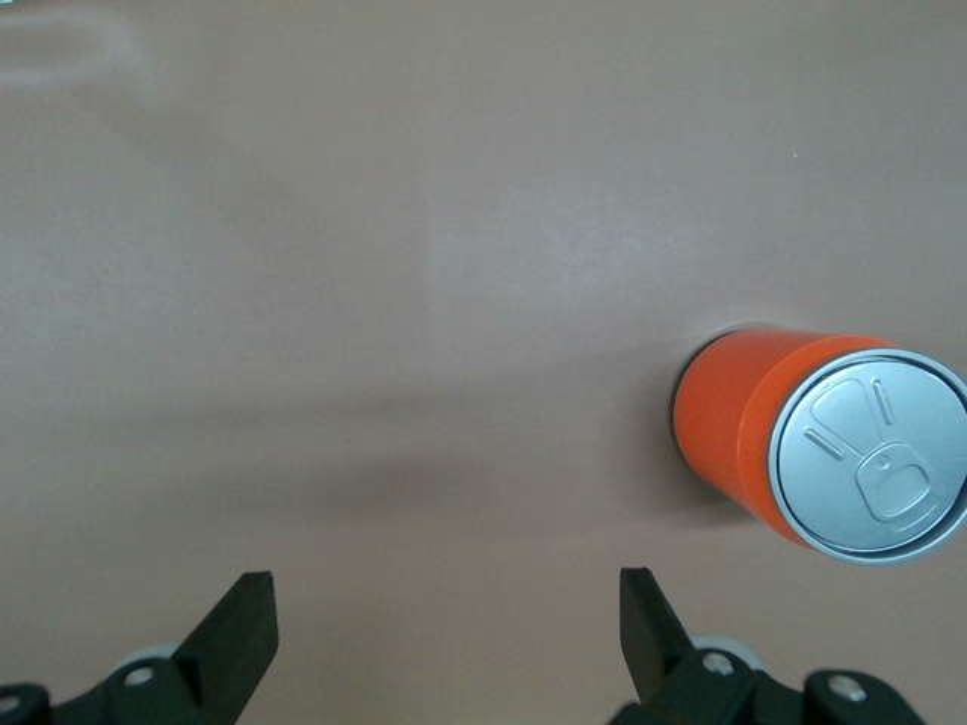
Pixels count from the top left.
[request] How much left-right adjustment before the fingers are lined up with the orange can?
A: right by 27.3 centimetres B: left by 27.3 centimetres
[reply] A
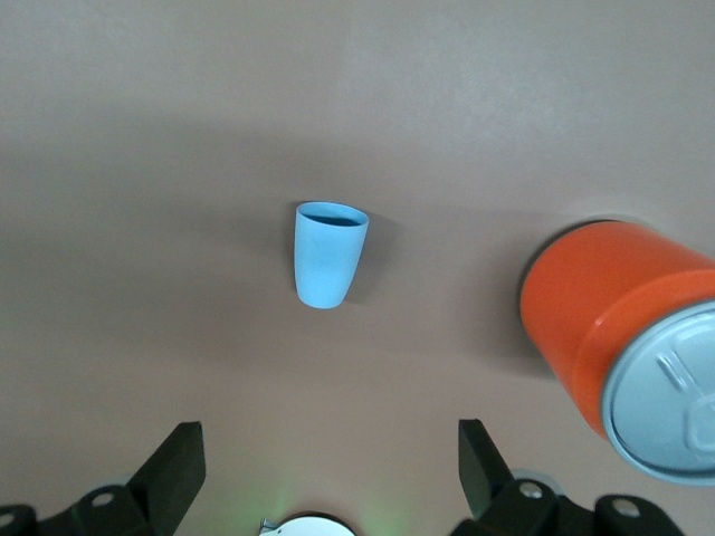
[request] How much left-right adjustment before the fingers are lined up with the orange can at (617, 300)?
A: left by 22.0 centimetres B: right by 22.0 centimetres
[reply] B
